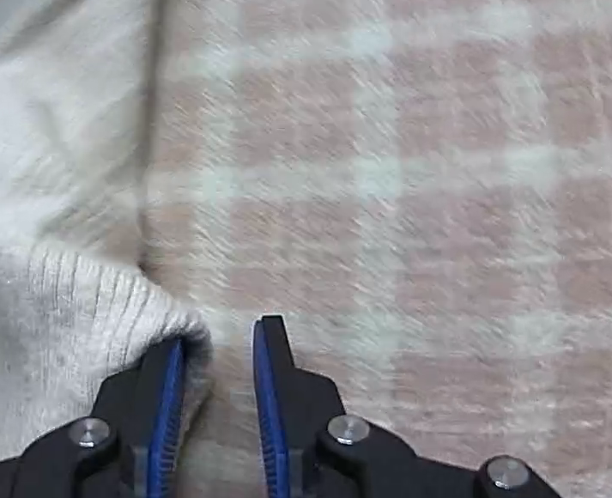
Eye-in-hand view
What is the distance between the camera and the pink plaid blanket at x=558, y=135 in inches? Round it. Just the number.
5
Report the point-to-point distance between the pink plaid blanket at x=558, y=135 and the surface at x=395, y=413. (Unit: inches) Round it. Just the number.
4
From where this photo was taken, how far away is the surface at x=395, y=413 in inches? Round it. Just the number.
6
What is the depth value of the surface at x=560, y=117 in inches? Round it. Just the number.
6
Which object, the surface at x=346, y=250 or the surface at x=589, y=253, has more distance to the camera?
surface at x=346, y=250
The surface at x=418, y=112 — depth in inches? Round it. Just the number.
6
distance from camera to the surface at x=358, y=124 in inches? Round it. Just the number.
6
How far does the surface at x=370, y=63 lie from the point of view of this shot in inches? Round it. Just the number.
6
